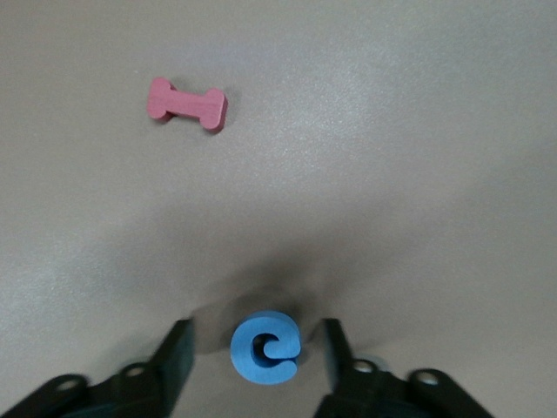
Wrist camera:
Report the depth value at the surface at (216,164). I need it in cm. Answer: 15.0
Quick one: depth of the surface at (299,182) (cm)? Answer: 15.0
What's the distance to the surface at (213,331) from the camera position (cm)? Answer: 15.6
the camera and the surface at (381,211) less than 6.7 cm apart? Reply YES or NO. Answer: NO
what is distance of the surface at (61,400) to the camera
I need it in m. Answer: 0.097
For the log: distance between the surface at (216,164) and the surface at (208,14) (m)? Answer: 0.065
